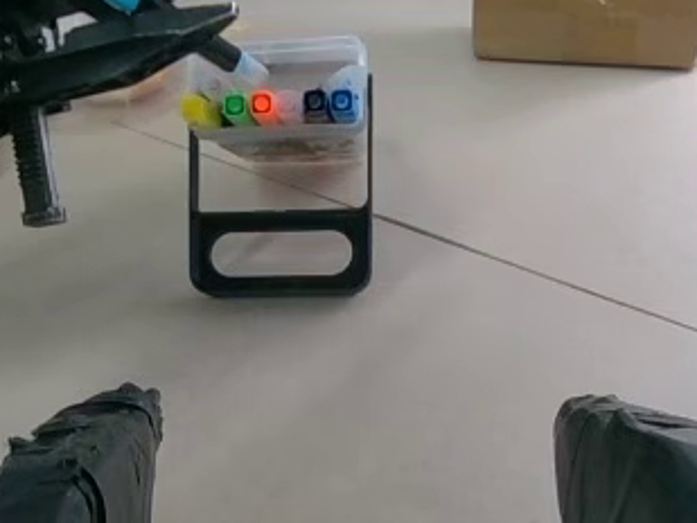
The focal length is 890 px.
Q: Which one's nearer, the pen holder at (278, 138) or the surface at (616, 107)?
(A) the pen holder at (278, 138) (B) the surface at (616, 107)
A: (A) the pen holder at (278, 138)
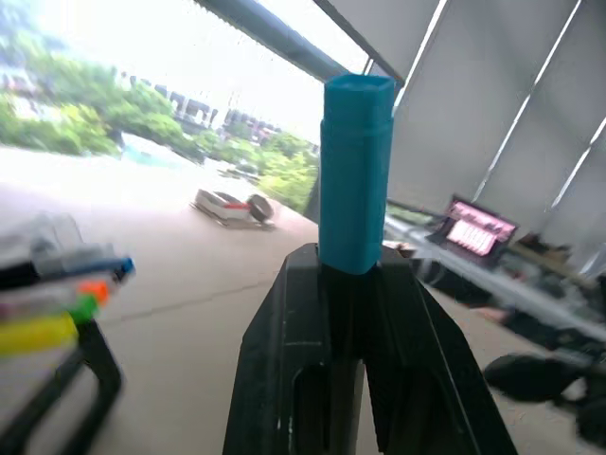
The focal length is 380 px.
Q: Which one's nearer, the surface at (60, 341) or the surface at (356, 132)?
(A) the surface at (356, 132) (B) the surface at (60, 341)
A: (A) the surface at (356, 132)
